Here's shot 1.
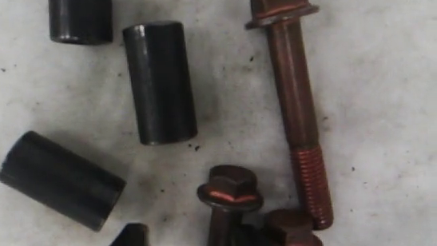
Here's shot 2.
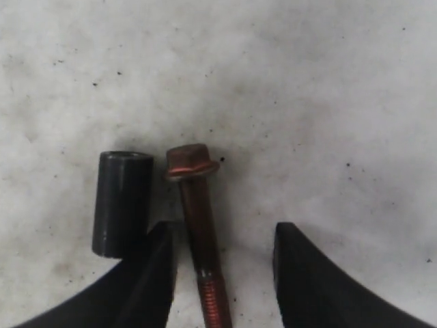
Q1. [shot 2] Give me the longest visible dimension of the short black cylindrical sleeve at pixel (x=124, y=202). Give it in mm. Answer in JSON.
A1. {"answer_mm": 34}

